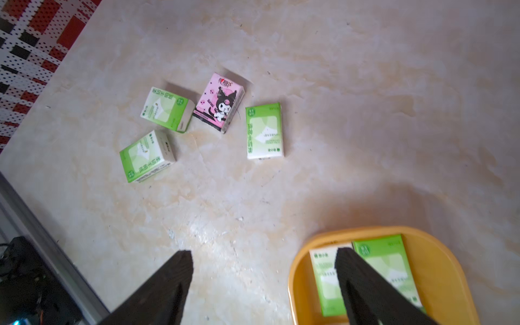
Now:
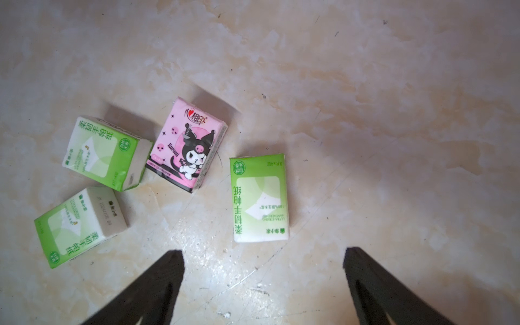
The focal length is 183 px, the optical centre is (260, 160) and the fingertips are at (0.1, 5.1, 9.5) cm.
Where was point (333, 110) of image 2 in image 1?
[314, 79]
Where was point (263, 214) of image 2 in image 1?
[266, 140]
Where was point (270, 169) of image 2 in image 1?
[271, 112]
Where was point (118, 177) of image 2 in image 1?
[175, 121]
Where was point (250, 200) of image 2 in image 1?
[258, 131]
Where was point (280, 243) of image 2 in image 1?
[277, 167]
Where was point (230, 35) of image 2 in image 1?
[247, 36]
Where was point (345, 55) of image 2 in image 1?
[322, 45]
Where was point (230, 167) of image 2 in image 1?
[246, 112]
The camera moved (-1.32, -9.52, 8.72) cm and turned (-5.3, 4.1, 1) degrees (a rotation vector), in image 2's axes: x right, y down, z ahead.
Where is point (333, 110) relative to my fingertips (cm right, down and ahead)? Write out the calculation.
Match in image 1: (314, 79)
Lens distortion: small, but non-square pixels can throw off triangulation
Depth by eye ≈ 18.6 cm
Right of the camera ≈ 7.4 cm
Down from the camera ≈ -4.8 cm
Offset = (right, down, depth) - fingertips = (7.4, -4.8, 18.6) - (0.1, 5.1, 9.5) = (7.3, -9.9, 9.1) cm
Would the fingertips close on that exact spot? no
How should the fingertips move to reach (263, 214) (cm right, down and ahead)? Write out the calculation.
Match in image 1: (266, 140)
Lens distortion: small
Corrected for the turn = (266, 140) rotated by (5.3, -4.1, -1) degrees = (252, 123)
Parallax in y = 123 - 214 = -91 px
Pixels from centre = 123 - 160 = -37 px
Depth = (focal length * move down - pixels from centre * move ahead) / parallax = (183 * (-9.52) - (-37) * 8.72) / (-91) = (-1742.16 - (-322.64)) / (-91) = -1419.52 / (-91) = 15.6 cm
Right of the camera ≈ 0.2 cm
Down from the camera ≈ 4.3 cm
Offset = (right, down, depth) - fingertips = (0.2, 4.3, 15.6) - (0.1, 5.1, 9.5) = (0.1, -0.8, 6.1) cm
Would the fingertips close on that exact spot? no
